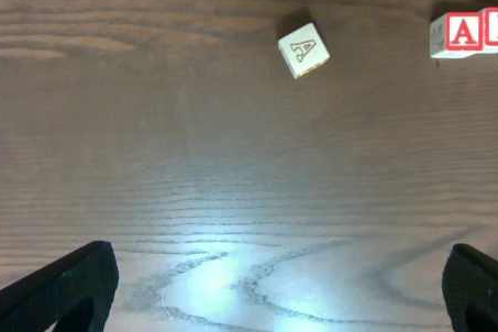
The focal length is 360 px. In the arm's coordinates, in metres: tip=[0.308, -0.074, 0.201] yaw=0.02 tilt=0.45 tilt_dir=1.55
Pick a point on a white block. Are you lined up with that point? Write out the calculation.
White block: pixel (301, 46)
Going straight down, the gripper lands at: (269, 171)
Offset right in the image: about 0.023 m
Offset up in the image: about 0.100 m
Image right, in the arm's axes = (cos(yaw), sin(yaw)) = (cos(0.02), sin(0.02)) = (1.000, 0.020)
Image up, in the arm's axes = (-sin(yaw), cos(yaw)) = (-0.020, 1.000)
Move = offset right * image right + offset up * image up = 0.023 * (1.000, 0.020) + 0.100 * (-0.020, 1.000) = (0.021, 0.100) m
Goal = tip + move = (0.308, -0.074) + (0.021, 0.100) = (0.329, 0.026) m
Distance to move = sqrt(0.021^2 + 0.100^2) = 0.102 m
Lined up (within 0.02 m)? 0.102 >= 0.02, so no
